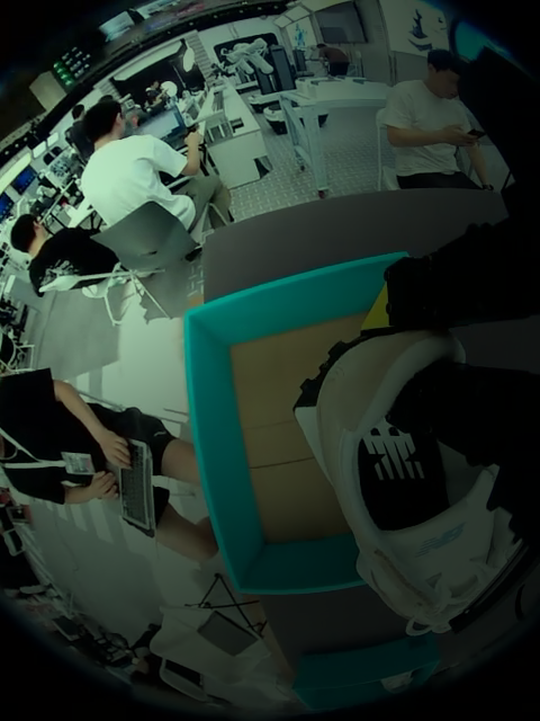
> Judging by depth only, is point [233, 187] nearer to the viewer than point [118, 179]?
nope
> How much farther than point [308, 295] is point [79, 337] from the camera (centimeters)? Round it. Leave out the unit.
140
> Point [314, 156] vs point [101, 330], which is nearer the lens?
point [314, 156]
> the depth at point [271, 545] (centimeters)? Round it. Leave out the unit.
28
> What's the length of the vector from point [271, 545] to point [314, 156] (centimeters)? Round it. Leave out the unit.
174
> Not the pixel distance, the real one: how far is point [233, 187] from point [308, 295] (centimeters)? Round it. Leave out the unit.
206
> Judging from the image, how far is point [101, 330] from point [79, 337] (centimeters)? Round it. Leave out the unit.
43
